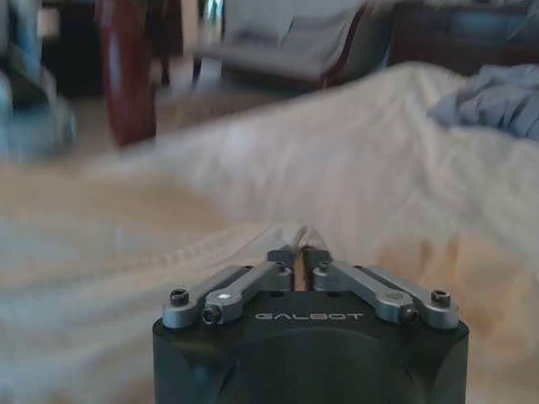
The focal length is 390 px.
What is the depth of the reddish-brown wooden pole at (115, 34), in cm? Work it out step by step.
Real size ≈ 8.0 cm
Edge pixels: (101, 36), (142, 32)
Size in pixels = sqrt((142 - 101)^2 + (36 - 32)^2) = 41 px
Depth = focal length * real size / size in pixels = 390 * 8.0 / 41 = 76.1 cm
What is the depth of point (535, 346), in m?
0.249
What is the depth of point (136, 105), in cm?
78.2
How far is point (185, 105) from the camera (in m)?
3.137
